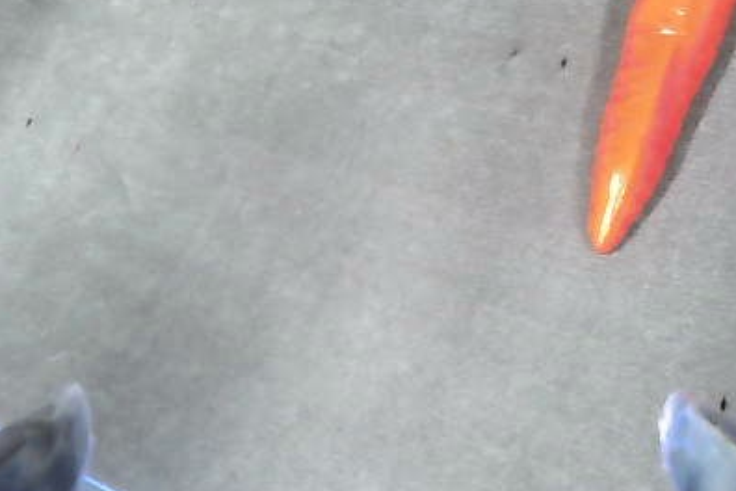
**how far is the carrot near <666, 73> away from the gripper tips
Reply in plain English.**
About 0.247 m from the carrot near <666, 73>.

